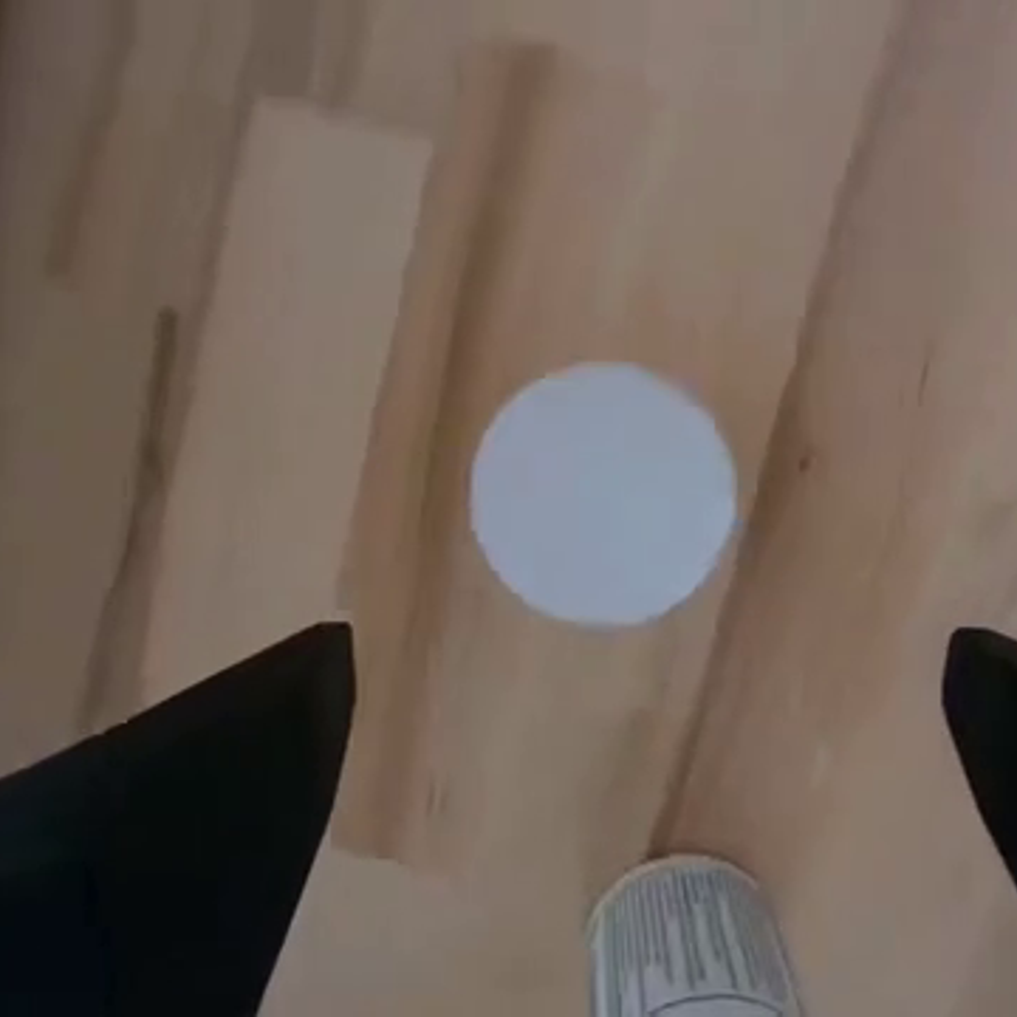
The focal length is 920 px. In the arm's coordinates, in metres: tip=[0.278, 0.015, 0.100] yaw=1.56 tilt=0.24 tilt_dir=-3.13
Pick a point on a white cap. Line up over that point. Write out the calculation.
White cap: at (603, 492)
Spot straight below the gripper: (647, 598)
Offset right in the image: about -0.008 m
Offset up in the image: about 0.018 m
Image right, in the arm's axes = (cos(yaw), sin(yaw)) = (cos(1.56), sin(1.56)) = (0.011, 1.000)
Image up, in the arm's axes = (-sin(yaw), cos(yaw)) = (-1.000, 0.011)
Move = offset right * image right + offset up * image up = -0.008 * (0.011, 1.000) + 0.018 * (-1.000, 0.011) = (-0.018, -0.008) m
Goal = tip + move = (0.278, 0.015) + (-0.018, -0.008) = (0.260, 0.007) m
Distance to move = sqrt((-0.018)^2 + (-0.008)^2) = 0.01970 m
Already lined up (within 0.02 m)? 0.01970 < 0.02, so yes
